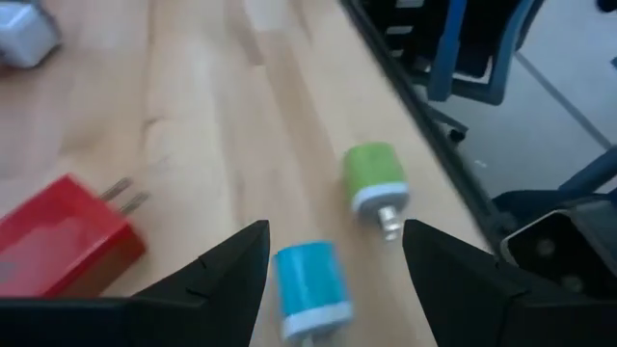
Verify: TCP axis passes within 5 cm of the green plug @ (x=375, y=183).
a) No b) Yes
b) Yes
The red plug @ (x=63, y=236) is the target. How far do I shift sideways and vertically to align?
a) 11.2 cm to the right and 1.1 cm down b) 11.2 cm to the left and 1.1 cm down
b) 11.2 cm to the left and 1.1 cm down
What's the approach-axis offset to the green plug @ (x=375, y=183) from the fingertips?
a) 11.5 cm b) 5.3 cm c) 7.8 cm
b) 5.3 cm
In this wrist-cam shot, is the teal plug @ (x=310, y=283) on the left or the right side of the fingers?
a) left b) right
a) left
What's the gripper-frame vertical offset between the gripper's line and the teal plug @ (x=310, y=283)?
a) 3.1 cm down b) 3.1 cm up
a) 3.1 cm down
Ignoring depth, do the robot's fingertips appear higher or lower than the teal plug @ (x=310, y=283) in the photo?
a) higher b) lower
a) higher
